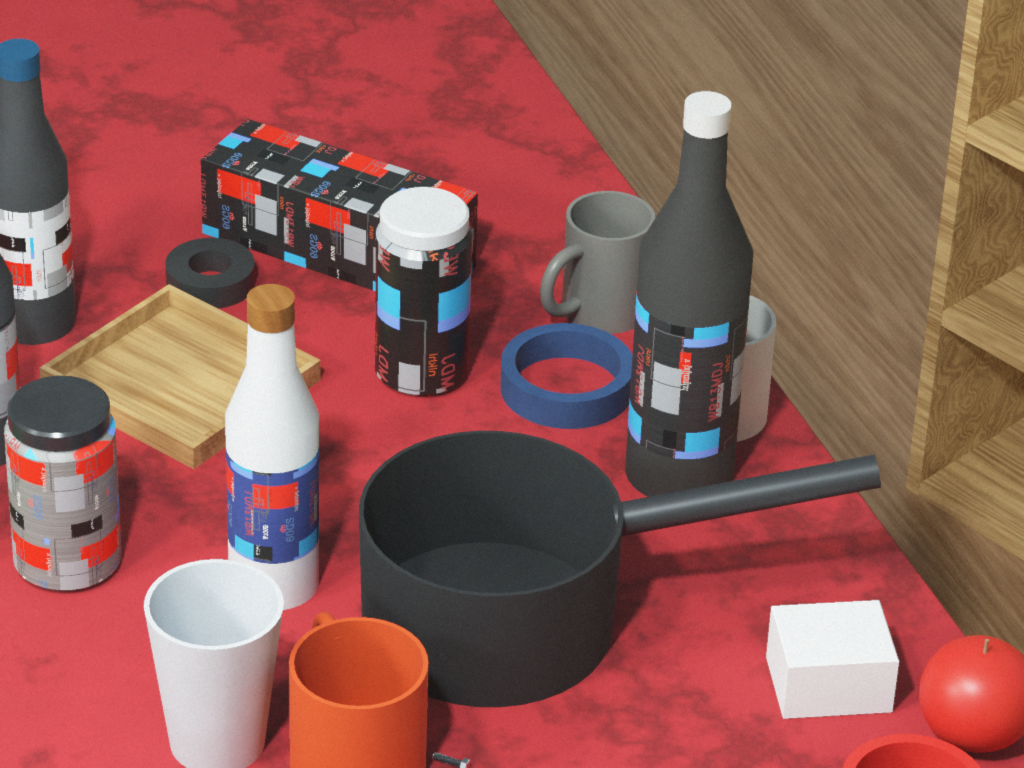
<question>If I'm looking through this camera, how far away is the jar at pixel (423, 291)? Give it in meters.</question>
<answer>roughly 2.37 meters</answer>
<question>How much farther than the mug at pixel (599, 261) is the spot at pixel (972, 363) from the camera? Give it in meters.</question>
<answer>roughly 0.94 meters</answer>
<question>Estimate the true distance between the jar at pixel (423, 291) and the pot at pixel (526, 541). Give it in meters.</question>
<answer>roughly 0.20 meters</answer>
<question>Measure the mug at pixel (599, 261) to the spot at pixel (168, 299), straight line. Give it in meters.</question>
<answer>roughly 0.32 meters</answer>
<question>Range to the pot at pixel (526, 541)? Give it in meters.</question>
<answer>roughly 2.29 meters</answer>
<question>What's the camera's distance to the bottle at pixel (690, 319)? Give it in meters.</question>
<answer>roughly 2.25 meters</answer>
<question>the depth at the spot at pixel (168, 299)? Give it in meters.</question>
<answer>roughly 2.51 meters</answer>
